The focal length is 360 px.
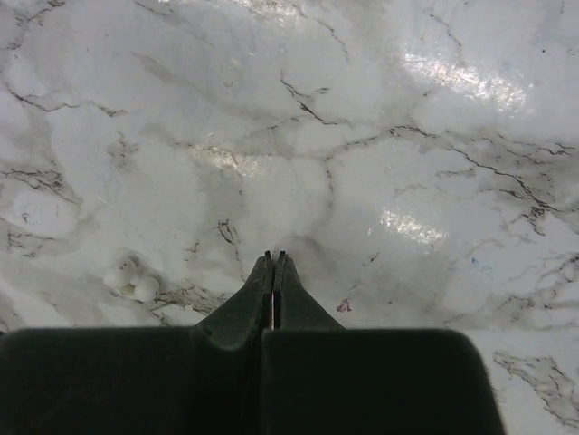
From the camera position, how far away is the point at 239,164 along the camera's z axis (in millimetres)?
160

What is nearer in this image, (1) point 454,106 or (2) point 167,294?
(1) point 454,106

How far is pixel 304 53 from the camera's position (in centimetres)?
14.0

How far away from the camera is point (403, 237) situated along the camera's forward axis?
0.532 ft

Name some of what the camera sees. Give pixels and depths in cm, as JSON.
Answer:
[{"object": "case", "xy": [122, 273], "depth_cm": 17.4}]

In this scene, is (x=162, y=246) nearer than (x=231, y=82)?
No

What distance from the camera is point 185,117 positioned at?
155 mm

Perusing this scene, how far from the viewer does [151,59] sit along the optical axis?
14.8 centimetres

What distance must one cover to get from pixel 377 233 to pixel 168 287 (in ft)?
0.367

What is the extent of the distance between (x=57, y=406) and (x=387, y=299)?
161 millimetres

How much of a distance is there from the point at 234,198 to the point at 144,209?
47mm

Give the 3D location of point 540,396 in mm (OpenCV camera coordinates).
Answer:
(130, 93, 184)

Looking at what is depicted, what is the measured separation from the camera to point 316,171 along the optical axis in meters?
0.156

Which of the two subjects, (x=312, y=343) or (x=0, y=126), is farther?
(x=0, y=126)

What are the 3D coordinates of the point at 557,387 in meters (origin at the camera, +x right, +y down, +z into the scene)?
(0.137, 0.086, 0.180)

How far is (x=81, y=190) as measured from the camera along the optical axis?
174 mm

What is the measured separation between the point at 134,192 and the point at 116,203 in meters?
0.012

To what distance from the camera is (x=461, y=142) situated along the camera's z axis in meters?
0.144
